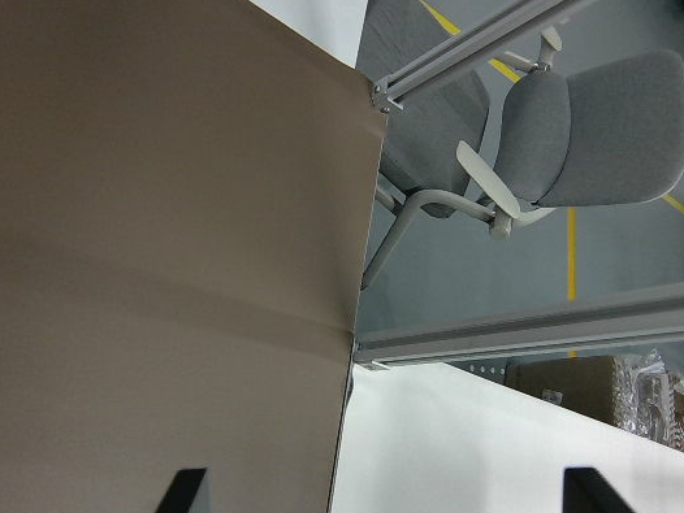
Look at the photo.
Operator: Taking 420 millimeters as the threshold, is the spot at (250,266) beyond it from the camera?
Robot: yes
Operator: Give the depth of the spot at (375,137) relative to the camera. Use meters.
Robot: 0.657 meters
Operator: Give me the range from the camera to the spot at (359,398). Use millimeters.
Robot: 602 millimeters
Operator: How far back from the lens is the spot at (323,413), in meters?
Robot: 0.557 meters
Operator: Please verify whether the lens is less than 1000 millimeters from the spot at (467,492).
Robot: yes
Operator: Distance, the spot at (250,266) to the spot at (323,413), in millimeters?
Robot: 153 millimeters
